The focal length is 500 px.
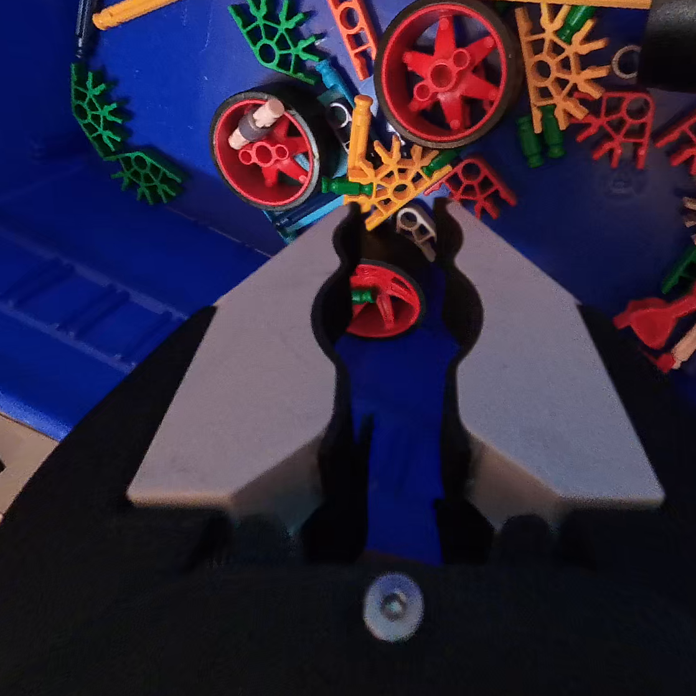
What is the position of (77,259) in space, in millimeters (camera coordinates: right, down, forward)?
(-99, -36, 195)

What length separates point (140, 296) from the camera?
19.2 cm

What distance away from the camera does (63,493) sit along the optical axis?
72mm

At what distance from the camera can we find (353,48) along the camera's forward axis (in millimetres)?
150

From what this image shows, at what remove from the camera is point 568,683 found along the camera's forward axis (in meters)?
0.049

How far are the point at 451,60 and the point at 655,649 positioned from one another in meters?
0.135

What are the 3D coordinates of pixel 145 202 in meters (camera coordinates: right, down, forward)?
(-0.088, -0.067, 0.222)

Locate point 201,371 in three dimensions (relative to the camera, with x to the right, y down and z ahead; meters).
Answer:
(-0.023, 0.002, 0.085)

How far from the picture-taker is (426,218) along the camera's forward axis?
0.180 meters

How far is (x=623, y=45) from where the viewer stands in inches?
4.94

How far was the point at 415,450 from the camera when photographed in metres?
0.179

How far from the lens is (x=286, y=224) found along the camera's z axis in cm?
20.1

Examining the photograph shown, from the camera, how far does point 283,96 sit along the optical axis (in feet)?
0.518
